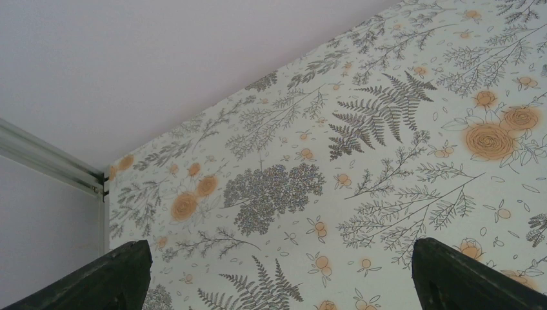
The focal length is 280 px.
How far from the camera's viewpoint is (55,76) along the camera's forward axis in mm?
358

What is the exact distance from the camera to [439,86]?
33.7 centimetres

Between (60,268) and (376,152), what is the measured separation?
428 mm

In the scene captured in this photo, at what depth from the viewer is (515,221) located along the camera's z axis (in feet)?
0.803

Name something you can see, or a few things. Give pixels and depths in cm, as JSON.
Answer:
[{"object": "tabletop", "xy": [387, 129], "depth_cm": 33.1}]

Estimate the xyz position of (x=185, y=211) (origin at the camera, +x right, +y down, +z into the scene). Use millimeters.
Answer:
(-118, 76, 369)

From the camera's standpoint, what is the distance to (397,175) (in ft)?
0.984

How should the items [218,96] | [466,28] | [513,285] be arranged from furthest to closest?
[218,96] > [466,28] > [513,285]

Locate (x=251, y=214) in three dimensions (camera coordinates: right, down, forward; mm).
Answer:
(-28, 72, 335)

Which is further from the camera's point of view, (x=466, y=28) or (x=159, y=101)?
(x=159, y=101)

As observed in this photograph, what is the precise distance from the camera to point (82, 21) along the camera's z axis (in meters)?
0.327

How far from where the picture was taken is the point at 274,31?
416mm

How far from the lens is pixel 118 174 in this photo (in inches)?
17.70

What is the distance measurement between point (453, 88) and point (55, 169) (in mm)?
567

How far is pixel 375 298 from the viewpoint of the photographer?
251mm

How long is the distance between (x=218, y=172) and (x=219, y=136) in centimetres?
6.2

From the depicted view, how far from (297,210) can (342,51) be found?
0.830 ft

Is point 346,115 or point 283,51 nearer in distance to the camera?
point 346,115
